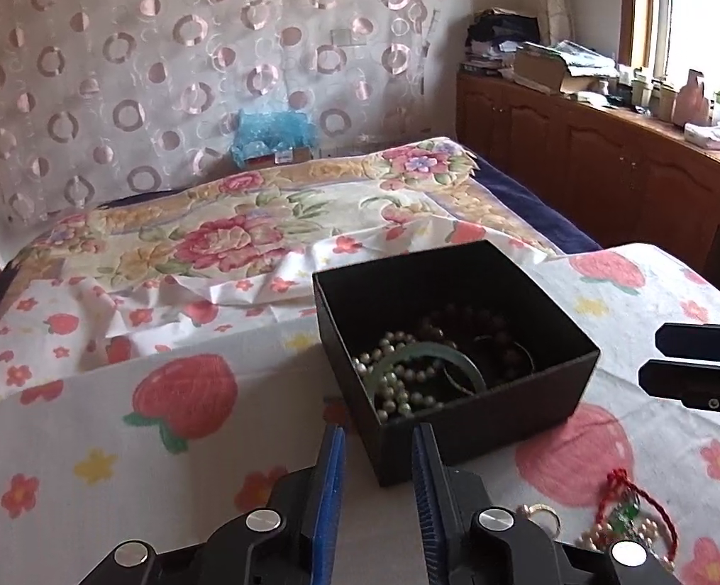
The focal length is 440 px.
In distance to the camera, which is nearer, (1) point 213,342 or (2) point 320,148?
(1) point 213,342

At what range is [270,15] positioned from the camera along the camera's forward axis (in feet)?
5.374

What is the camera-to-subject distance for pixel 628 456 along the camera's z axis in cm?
21.0

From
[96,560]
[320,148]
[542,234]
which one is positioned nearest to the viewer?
[96,560]

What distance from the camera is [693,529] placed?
0.531 ft

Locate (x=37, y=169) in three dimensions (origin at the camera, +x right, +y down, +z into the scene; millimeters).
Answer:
(-1485, -602, 1556)

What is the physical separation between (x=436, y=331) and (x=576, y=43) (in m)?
2.129

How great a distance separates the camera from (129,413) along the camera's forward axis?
0.256m

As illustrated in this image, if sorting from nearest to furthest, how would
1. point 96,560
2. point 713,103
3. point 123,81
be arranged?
1. point 96,560
2. point 713,103
3. point 123,81

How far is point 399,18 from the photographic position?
178.4 cm

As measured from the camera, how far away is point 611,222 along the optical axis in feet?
4.618

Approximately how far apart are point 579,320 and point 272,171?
1.192 metres

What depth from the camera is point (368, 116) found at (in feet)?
6.570

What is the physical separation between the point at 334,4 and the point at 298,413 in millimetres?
1998

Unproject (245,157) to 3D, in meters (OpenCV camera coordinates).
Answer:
(-0.513, -0.612, 1.854)

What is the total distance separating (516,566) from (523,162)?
1999 millimetres

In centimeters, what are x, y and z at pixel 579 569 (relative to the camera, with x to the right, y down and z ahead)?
(4.0, 5.1, 6.1)

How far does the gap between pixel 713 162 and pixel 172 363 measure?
140.7cm

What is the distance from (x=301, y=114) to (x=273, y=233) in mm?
1124

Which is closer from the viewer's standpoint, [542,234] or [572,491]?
[572,491]

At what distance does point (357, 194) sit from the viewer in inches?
47.53

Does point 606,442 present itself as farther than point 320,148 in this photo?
No

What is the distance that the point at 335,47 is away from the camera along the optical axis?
180.9 cm
